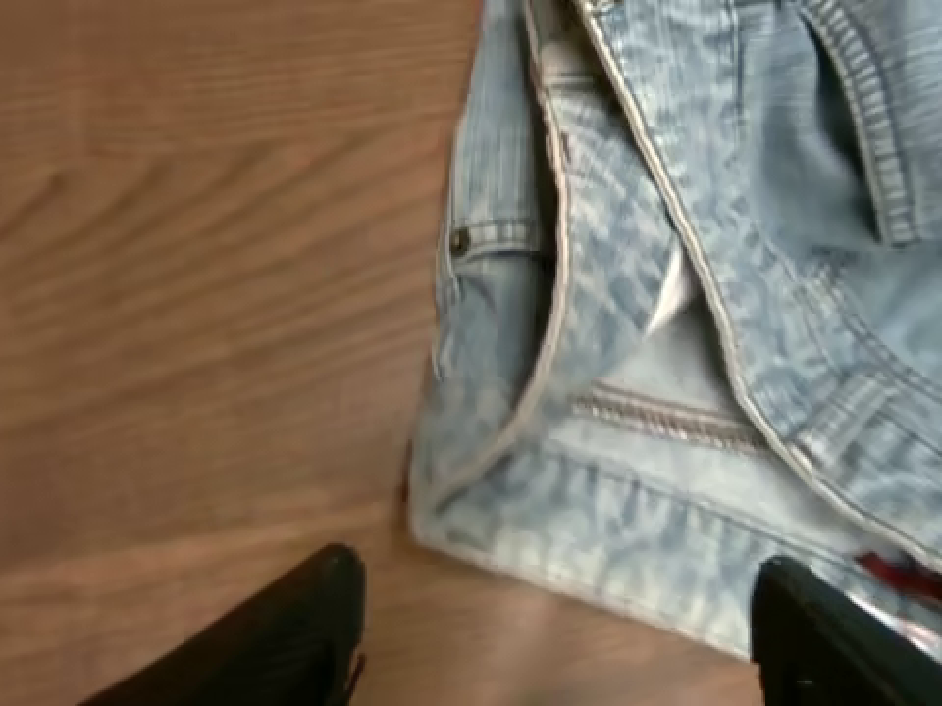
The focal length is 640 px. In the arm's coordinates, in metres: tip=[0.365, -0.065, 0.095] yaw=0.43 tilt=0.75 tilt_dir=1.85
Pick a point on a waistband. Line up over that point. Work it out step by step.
Waistband: at (581, 424)
Going straight down, the gripper lands at: (513, 559)
Error right in the image ≈ 0.020 m
Error up in the image ≈ 0.041 m
Image right, in the arm's axes = (cos(yaw), sin(yaw)) = (cos(0.43), sin(0.43)) = (0.909, 0.417)
Image up, in the arm's axes = (-sin(yaw), cos(yaw)) = (-0.417, 0.909)
Move = error right × image right + error up × image up = 0.020 × (0.909, 0.417) + 0.041 × (-0.417, 0.909) = (0.001, 0.046) m
New position = tip + move = (0.365, -0.065) + (0.001, 0.046) = (0.366, -0.019) m
Length of the move = √(0.001² + 0.046²) = 0.046 m
Lined up already (within 0.02 m)? 0.046 ≥ 0.02, so no
